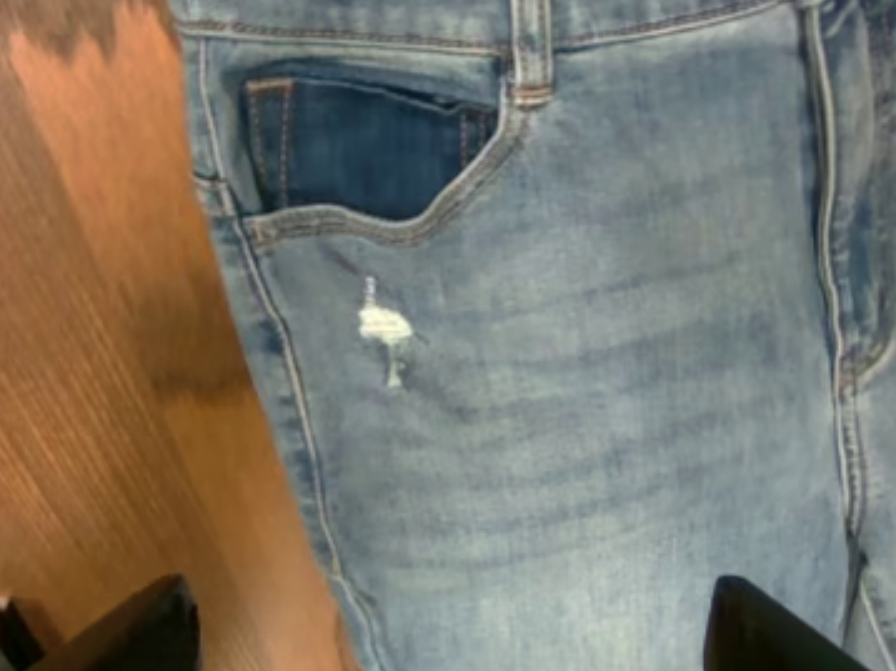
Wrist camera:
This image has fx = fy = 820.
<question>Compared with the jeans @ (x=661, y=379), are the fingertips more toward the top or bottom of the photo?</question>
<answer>The fingertips are closer to the bottom edge than the jeans @ (x=661, y=379).</answer>
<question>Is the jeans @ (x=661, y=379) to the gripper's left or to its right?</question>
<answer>I'm going with right.</answer>
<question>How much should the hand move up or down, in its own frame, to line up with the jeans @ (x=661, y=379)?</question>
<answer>The gripper should go 0.082 m down.</answer>
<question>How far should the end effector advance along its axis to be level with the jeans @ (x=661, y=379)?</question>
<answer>Approx. 0.202 m.</answer>
